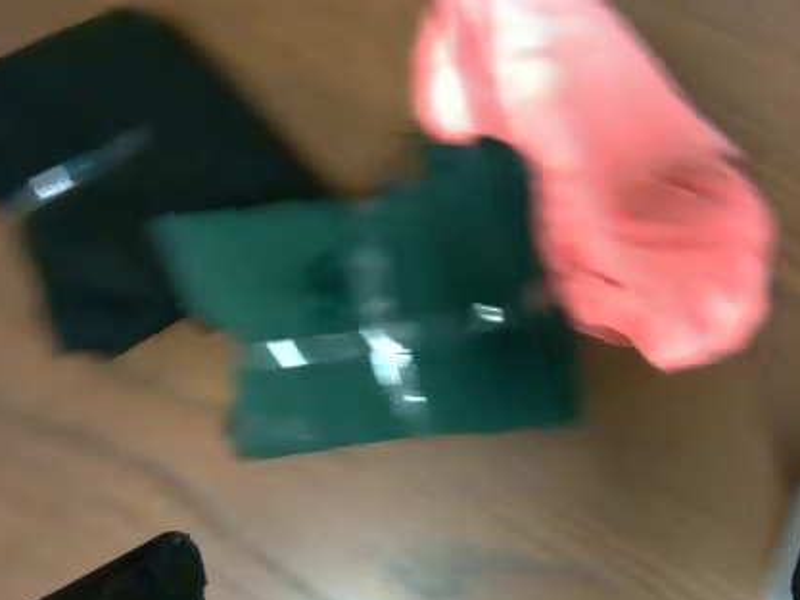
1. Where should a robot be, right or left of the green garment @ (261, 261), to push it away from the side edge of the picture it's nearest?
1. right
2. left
2
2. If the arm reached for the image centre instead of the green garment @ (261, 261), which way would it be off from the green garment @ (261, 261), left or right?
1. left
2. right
2
